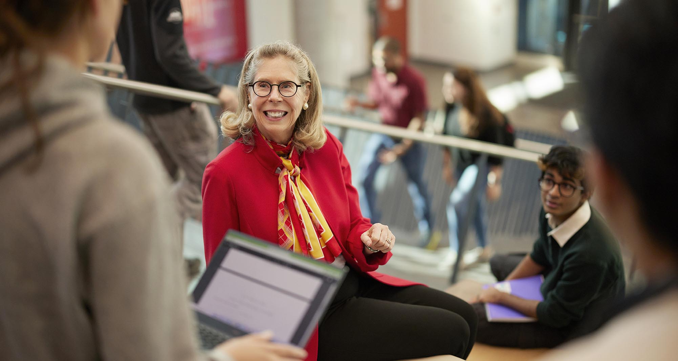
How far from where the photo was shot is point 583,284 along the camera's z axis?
7.57 feet

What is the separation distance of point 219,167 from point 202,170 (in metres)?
1.44

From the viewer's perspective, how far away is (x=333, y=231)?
2.25 m

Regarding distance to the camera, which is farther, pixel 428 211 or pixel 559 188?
pixel 428 211

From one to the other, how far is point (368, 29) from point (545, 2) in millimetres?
3560

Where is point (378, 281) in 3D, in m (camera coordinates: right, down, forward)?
(0.15, 0.38, 2.33)

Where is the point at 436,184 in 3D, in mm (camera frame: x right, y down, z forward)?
(1110, 46, 7102)

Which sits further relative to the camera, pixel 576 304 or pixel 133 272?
pixel 576 304

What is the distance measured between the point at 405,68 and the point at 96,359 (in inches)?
215

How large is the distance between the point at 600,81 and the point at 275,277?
0.87m

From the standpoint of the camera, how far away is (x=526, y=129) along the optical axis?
339 inches

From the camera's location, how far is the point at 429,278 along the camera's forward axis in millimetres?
4977

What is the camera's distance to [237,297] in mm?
1387

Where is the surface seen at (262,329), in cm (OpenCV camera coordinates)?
(-16, 31, 132)

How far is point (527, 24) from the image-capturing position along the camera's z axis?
504 inches

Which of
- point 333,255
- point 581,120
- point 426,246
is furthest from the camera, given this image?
point 426,246

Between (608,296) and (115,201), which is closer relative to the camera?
(115,201)

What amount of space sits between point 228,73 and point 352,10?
4.45 metres

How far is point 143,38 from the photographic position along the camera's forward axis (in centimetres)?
329

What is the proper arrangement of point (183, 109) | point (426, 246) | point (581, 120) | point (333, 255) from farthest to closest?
point (426, 246), point (183, 109), point (333, 255), point (581, 120)

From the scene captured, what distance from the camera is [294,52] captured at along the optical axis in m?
2.37

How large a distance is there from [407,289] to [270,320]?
1.10 m

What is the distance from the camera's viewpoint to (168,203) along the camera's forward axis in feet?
3.01
